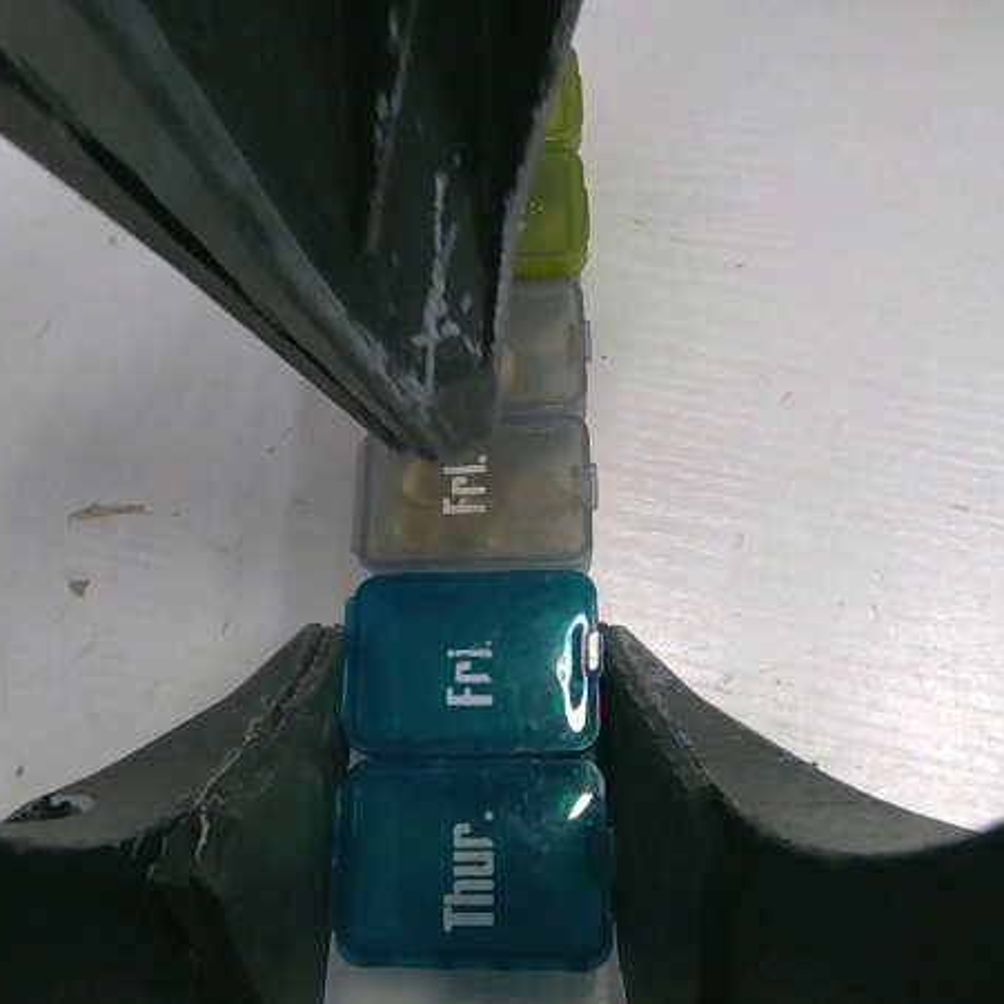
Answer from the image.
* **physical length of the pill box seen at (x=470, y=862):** 3.9 cm
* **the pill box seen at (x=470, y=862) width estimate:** 2.7 cm
